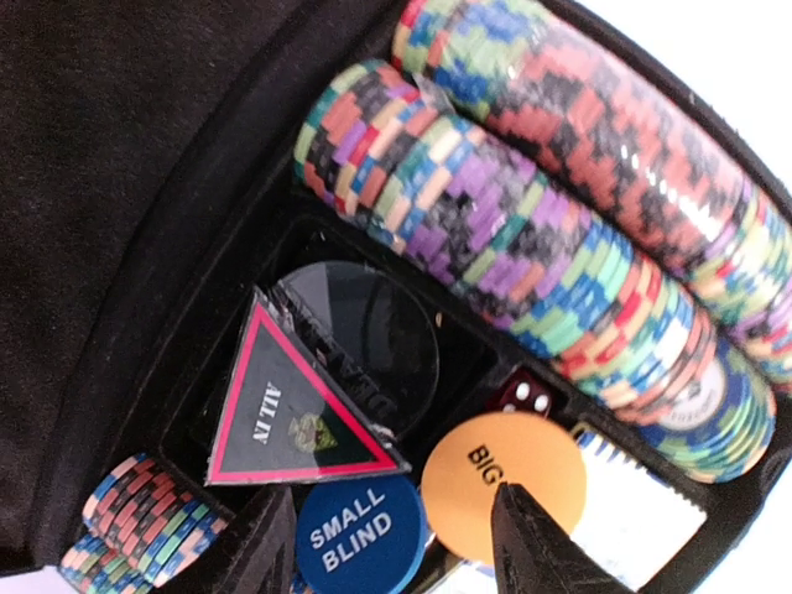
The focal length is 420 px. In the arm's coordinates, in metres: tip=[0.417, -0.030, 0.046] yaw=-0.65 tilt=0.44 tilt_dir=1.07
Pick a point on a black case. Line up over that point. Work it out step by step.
Black case: pixel (227, 225)
Going straight down, the gripper lands at: (398, 473)
Error right in the image ≈ -0.042 m
Error up in the image ≈ 0.069 m
Image right, in the arm's axes = (cos(yaw), sin(yaw)) = (cos(-0.65), sin(-0.65)) = (0.796, -0.605)
Image up, in the arm's axes = (-sin(yaw), cos(yaw)) = (0.605, 0.796)
Move = error right · image right + error up · image up = -0.042 · (0.796, -0.605) + 0.069 · (0.605, 0.796) = (0.008, 0.080) m
Goal = tip + move = (0.417, -0.030) + (0.008, 0.080) = (0.425, 0.050) m
Length of the move = √(0.008² + 0.080²) = 0.080 m
Lined up before the move (within 0.02 m)? 0.080 ≥ 0.02, so no
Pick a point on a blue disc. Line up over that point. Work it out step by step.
Blue disc: pixel (361, 529)
Going straight down, the gripper lands at: (398, 473)
Error right in the image ≈ -0.011 m
Error up in the image ≈ -0.018 m
Image right, in the arm's axes = (cos(yaw), sin(yaw)) = (cos(-0.65), sin(-0.65)) = (0.796, -0.605)
Image up, in the arm's axes = (-sin(yaw), cos(yaw)) = (0.605, 0.796)
Move = error right · image right + error up · image up = -0.011 · (0.796, -0.605) + (-0.018) · (0.605, 0.796) = (-0.020, -0.008) m
Goal = tip + move = (0.417, -0.030) + (-0.020, -0.008) = (0.397, -0.038) m
Length of the move = √((-0.020)² + (-0.008)²) = 0.022 m
Lined up before the move (within 0.02 m)? 0.022 ≥ 0.02, so no
